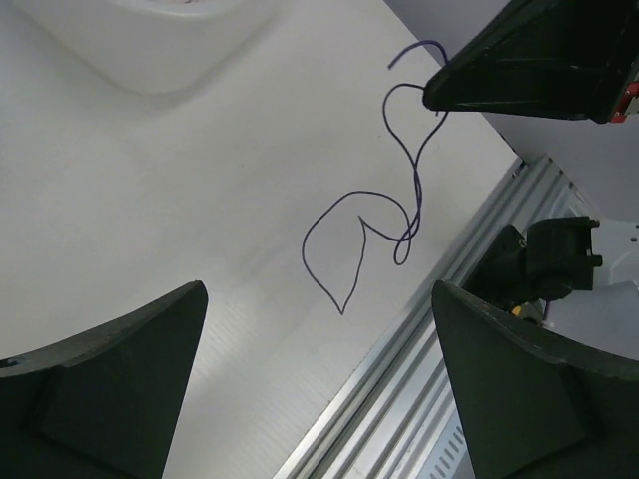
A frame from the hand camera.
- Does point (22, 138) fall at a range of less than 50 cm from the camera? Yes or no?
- Yes.
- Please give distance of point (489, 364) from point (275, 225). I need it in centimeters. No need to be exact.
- Roughly 37 cm.
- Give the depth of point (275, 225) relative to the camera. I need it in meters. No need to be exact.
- Roughly 0.45 m.
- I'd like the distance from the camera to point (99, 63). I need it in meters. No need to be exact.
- Roughly 0.40 m.
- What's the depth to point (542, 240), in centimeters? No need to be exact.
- Roughly 46 cm.
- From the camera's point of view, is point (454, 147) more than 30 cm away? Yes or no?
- Yes.
